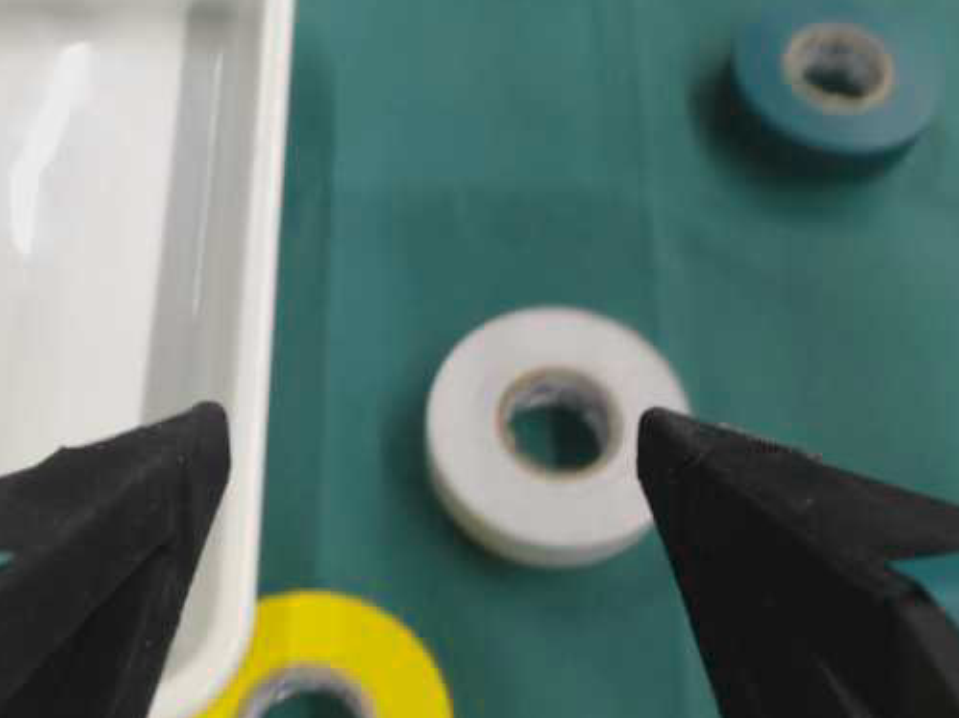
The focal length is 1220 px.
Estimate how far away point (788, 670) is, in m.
0.131
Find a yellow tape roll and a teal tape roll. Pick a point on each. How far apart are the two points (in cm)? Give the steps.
Yellow tape roll: pixel (335, 642), depth ≈ 31.8 cm
Teal tape roll: pixel (838, 79), depth ≈ 43.5 cm
Offset in the image plane ≈ 24.7 cm
Depth offset = 43.5 − 31.8 = 11.7 cm
Straight-line distance = √(offset in the image plane² + depth offset²) = √(24.7² + 11.7²) = 27.3 cm
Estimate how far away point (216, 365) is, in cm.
34.9
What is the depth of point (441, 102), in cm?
42.8
